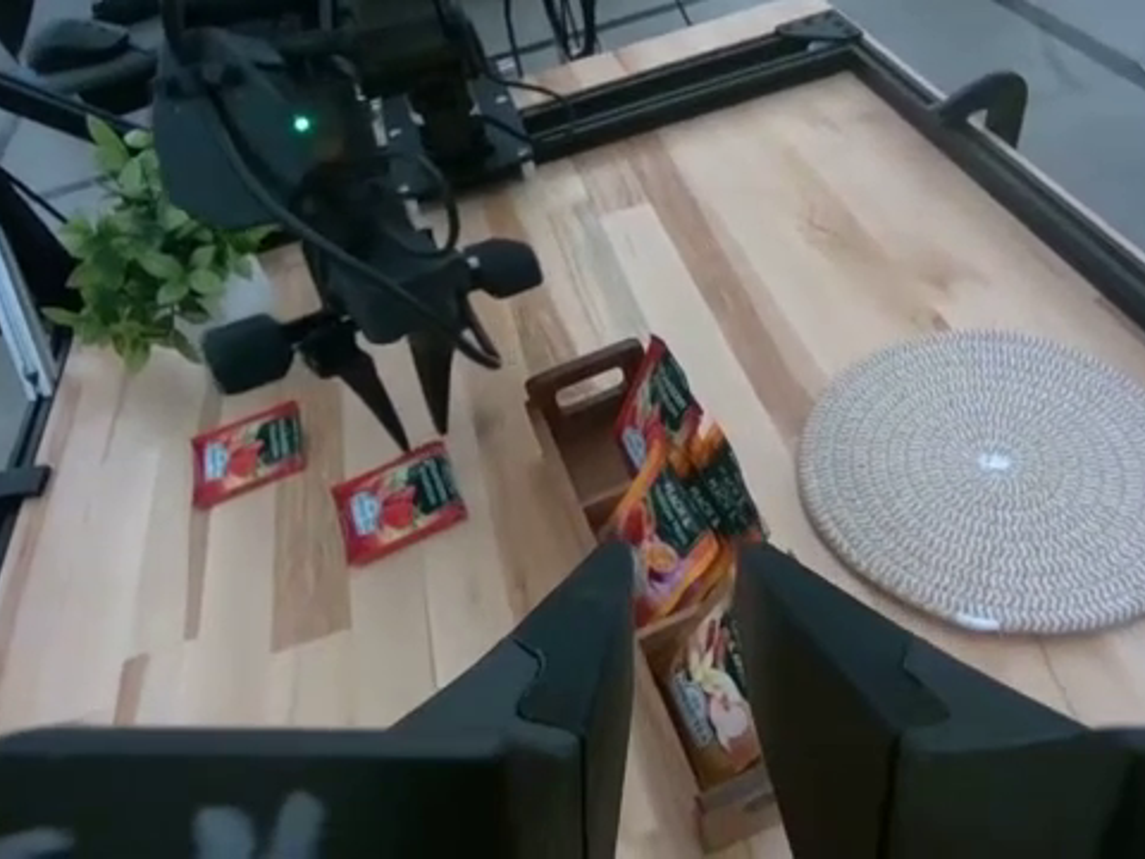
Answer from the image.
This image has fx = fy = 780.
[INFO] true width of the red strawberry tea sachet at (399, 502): 7.2 cm
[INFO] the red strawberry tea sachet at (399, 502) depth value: 47.1 cm
